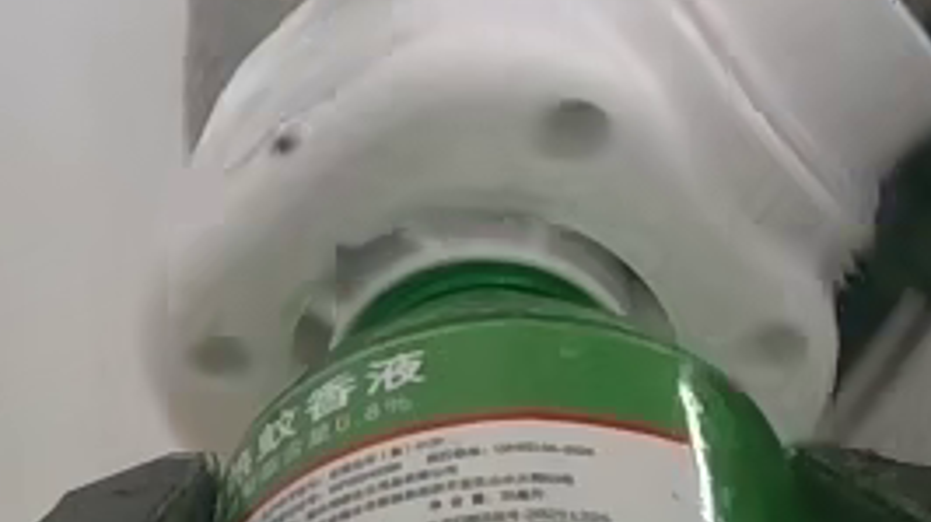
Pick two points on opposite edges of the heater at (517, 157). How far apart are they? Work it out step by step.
Actual span: about 6.6 cm
Edge pixels: (190, 163), (911, 150)
Span in the image = sqrt((911 - 190)^2 + (163 - 150)^2) = 721 px
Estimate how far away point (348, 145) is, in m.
0.112
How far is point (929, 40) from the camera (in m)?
0.122
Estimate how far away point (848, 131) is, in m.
0.118
